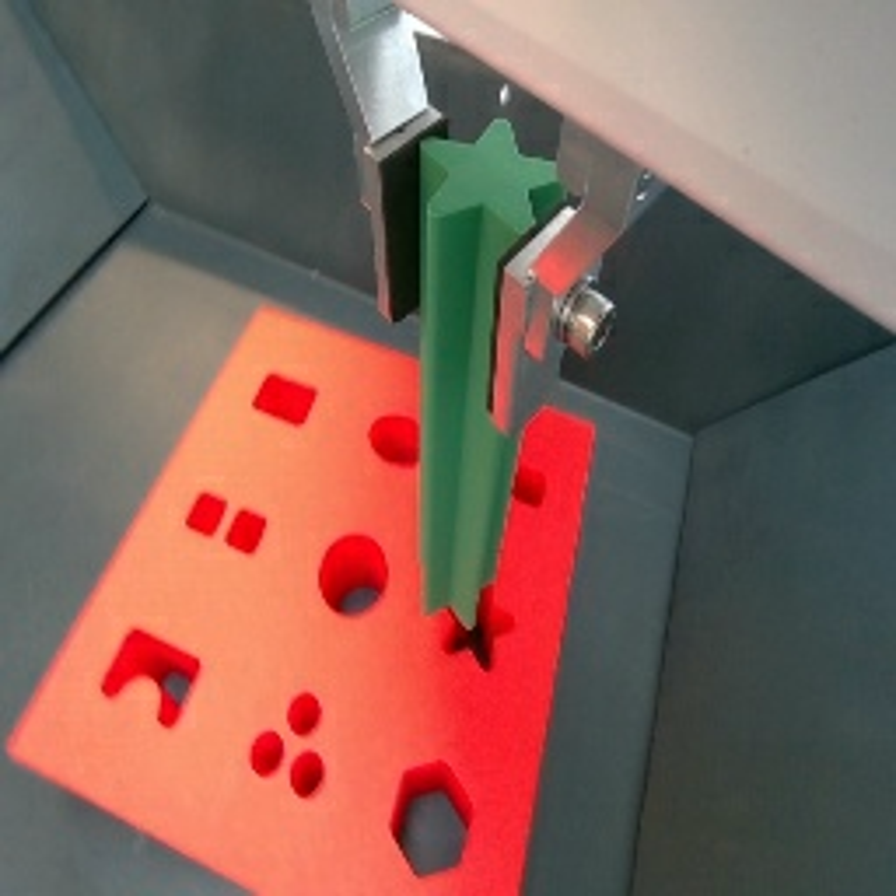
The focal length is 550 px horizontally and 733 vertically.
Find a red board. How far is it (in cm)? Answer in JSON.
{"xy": [295, 754], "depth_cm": 24.4}
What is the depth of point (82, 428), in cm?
38.0
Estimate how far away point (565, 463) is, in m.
0.317
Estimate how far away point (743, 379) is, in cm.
35.5
